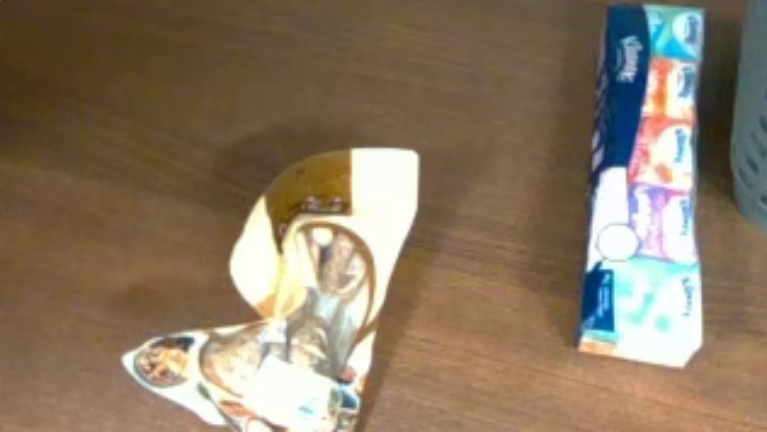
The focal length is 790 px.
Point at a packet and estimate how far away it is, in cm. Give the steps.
Location: (265, 377)
Endpoints: (224, 426), (392, 150)
Size in the image = √((392 − 224)² + (426 − 150)²) = 323 px
True size ≈ 20.0 cm
Distance from the camera = focal length × true size ÷ size in the image = 790 × 20.0 ÷ 323 = 48.9 cm
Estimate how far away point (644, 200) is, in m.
0.514
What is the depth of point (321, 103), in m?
0.628
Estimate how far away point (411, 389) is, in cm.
51.5
